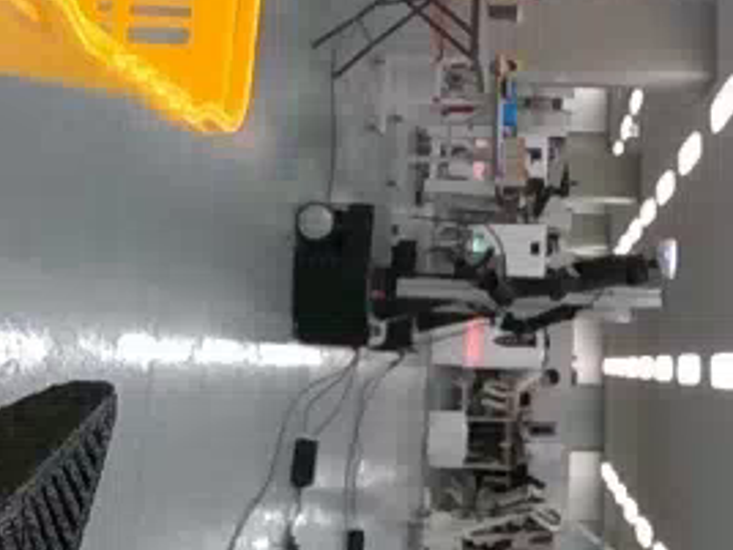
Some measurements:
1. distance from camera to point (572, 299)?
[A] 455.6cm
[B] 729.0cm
A
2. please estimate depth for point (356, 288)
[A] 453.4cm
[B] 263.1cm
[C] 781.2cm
A
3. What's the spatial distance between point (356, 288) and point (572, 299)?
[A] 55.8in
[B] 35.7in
B
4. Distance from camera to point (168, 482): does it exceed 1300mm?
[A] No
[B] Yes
B
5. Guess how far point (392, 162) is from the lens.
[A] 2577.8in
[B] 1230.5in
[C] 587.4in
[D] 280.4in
D
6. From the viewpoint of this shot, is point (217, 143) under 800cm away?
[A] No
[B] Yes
B
